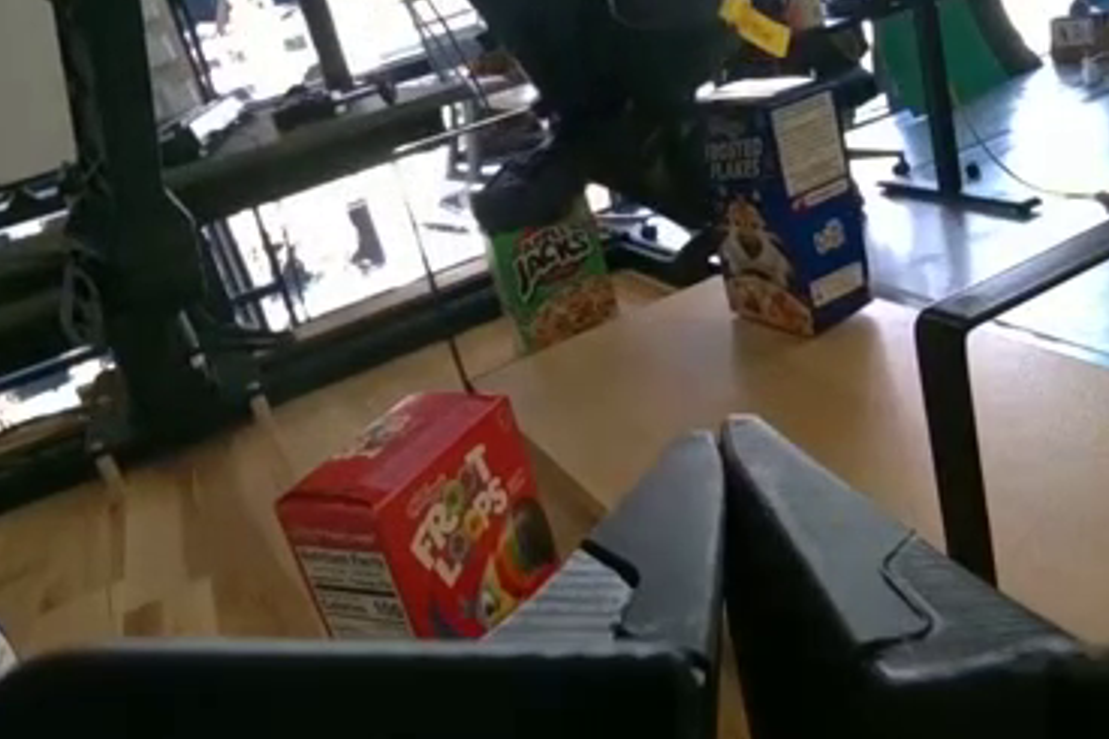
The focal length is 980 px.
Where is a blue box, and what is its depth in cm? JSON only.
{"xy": [794, 251], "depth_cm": 47.8}
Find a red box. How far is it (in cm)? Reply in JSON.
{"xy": [411, 517], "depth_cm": 29.4}
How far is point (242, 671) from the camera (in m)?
0.035
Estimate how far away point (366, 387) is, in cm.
71.7
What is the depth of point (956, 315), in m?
0.165
